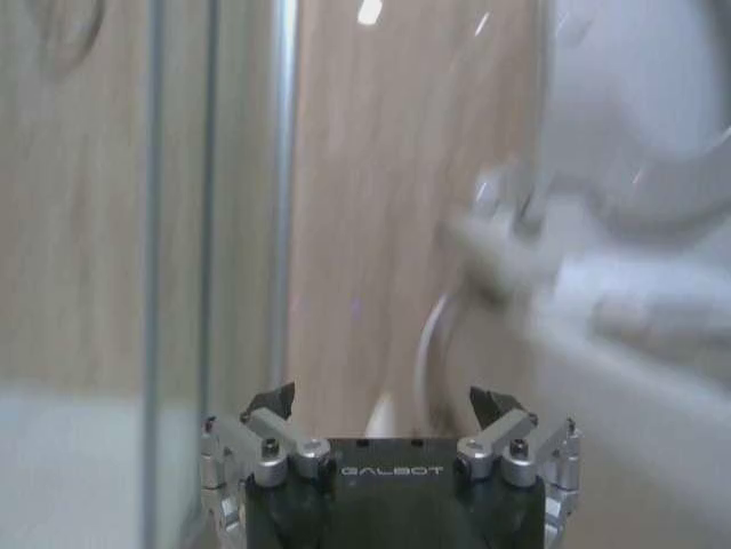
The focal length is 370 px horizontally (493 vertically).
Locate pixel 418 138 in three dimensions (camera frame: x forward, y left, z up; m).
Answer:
(0.844, -0.103, 0.243)

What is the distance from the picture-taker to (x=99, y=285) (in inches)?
33.94

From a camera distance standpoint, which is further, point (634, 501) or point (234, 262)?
point (234, 262)

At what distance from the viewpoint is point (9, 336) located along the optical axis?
0.852m

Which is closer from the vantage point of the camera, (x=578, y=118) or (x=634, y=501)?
(x=634, y=501)

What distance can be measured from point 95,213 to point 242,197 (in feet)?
1.329

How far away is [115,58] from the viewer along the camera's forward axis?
0.829 m

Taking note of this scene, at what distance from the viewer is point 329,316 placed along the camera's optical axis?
0.852 meters

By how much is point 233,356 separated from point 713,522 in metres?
0.746

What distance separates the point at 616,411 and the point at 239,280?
2.204 feet

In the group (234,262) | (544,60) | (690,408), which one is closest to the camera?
(690,408)

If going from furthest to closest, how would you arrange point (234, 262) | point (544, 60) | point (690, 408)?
point (234, 262) → point (544, 60) → point (690, 408)

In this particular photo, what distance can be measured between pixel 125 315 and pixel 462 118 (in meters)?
0.857

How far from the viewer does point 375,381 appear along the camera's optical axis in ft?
2.826

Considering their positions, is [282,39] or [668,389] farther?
[282,39]

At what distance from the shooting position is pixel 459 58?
833 mm

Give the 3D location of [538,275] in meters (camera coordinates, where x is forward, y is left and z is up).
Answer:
(0.366, -0.162, 0.005)

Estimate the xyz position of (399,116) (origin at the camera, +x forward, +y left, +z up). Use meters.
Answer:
(0.838, -0.058, 0.280)

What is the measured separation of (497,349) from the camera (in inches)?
21.14

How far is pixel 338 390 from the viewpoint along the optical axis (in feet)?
2.813

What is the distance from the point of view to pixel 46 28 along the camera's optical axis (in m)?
0.812

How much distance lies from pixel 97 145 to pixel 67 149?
0.065 meters

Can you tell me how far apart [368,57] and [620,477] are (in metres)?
0.746
